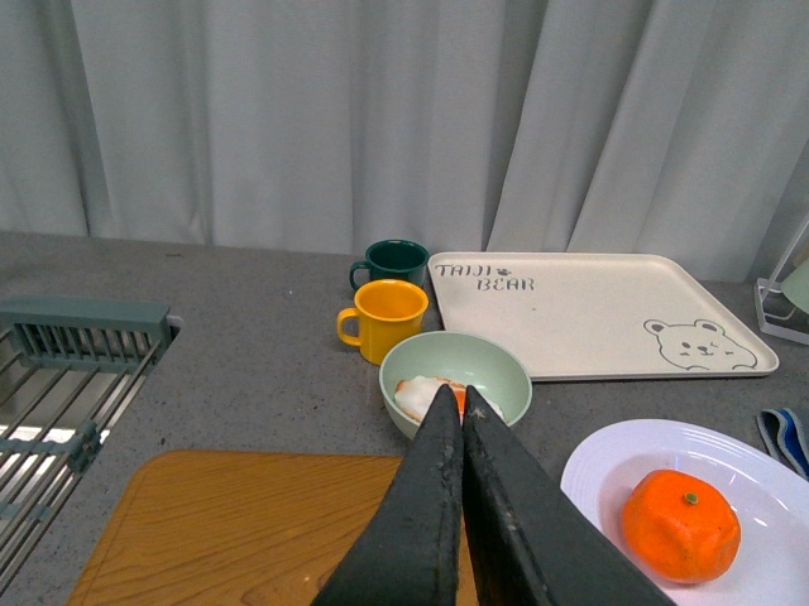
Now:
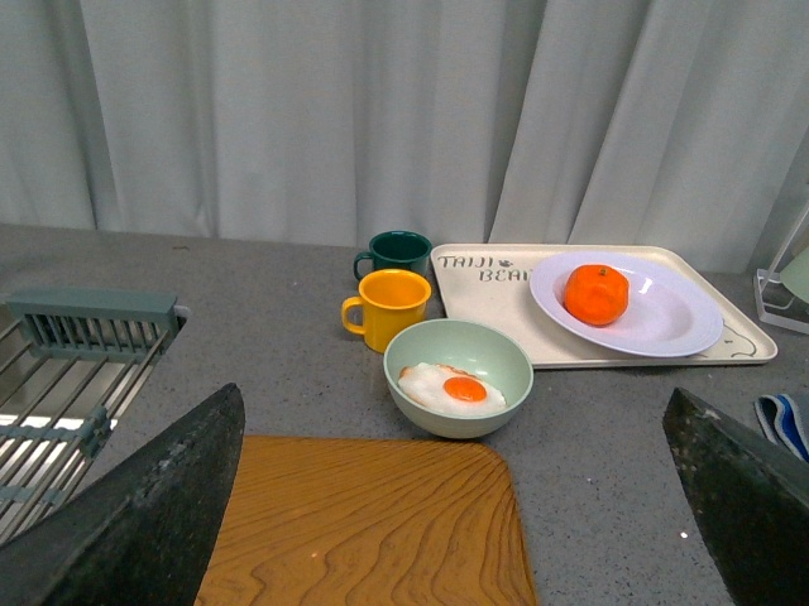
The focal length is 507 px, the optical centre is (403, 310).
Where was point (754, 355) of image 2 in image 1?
[755, 367]
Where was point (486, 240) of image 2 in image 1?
[484, 248]
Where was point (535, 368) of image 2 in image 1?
[533, 380]
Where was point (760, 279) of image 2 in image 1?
[760, 289]
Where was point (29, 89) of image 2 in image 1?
[20, 94]
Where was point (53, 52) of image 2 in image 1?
[45, 57]
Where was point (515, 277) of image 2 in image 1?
[513, 286]
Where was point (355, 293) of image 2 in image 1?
[351, 304]
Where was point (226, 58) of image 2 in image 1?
[221, 64]
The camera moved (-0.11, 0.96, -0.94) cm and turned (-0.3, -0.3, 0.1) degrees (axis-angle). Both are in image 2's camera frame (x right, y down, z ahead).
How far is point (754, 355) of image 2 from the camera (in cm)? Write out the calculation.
Same point in image 1: (755, 367)
Lens distortion: small
Without the rotation = (755, 367) rotated by (0.3, 0.3, -0.1) degrees = (759, 364)
Shift in y = 364 - 355 = 9 px, too small to triangulate
Depth ≈ 58.4 cm
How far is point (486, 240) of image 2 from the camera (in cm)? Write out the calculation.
Same point in image 1: (484, 248)
Lens distortion: small
Without the rotation = (484, 248) rotated by (0.3, 0.3, -0.1) degrees = (487, 245)
Shift in y = 245 - 240 = 5 px, too small to triangulate
Depth ≈ 76.0 cm
